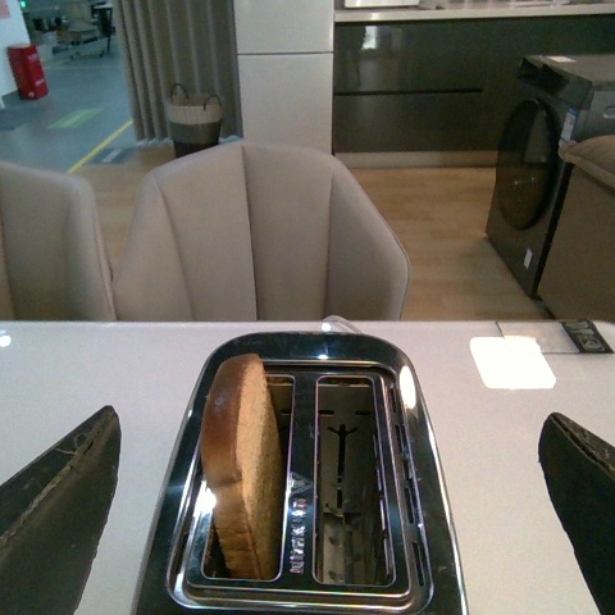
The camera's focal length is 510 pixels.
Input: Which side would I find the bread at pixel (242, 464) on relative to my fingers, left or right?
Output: left
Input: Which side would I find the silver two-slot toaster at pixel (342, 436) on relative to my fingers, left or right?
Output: right
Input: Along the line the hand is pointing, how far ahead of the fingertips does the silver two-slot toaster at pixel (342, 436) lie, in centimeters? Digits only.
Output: 19.6
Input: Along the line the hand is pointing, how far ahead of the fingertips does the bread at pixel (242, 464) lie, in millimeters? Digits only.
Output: 98
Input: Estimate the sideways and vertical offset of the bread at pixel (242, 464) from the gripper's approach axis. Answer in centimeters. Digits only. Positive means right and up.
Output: -2.9, -11.4
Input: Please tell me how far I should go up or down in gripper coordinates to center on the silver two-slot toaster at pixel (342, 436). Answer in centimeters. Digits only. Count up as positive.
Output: -18.8
